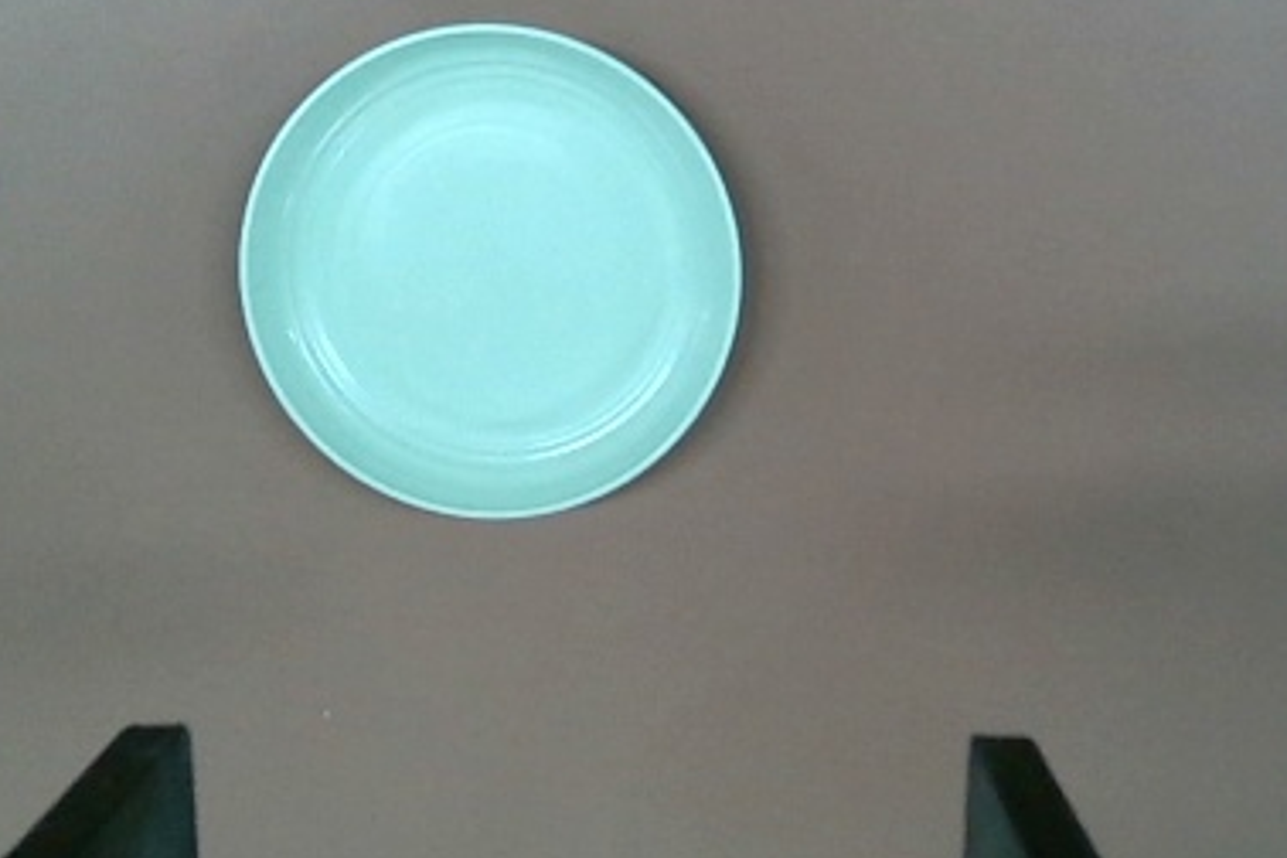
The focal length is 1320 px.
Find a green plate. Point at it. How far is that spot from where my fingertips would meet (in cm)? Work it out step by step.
Where the fingertips would meet: at (592, 764), depth ≈ 16.4 cm
Green plate: at (491, 270), depth ≈ 54.1 cm
Ahead = object depth − fingertip depth = 54.1 − 16.4 = 37.7 cm
Right of the fingertips ≈ -6.6 cm
Down from the fingertips ≈ -6.5 cm
Distance = √(ahead² + right² + down²) = √(37.7² + (-6.6)² + (-6.5)²) = 38.8 cm
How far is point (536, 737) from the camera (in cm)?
58.1
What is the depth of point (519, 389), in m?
0.549
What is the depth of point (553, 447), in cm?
54.9
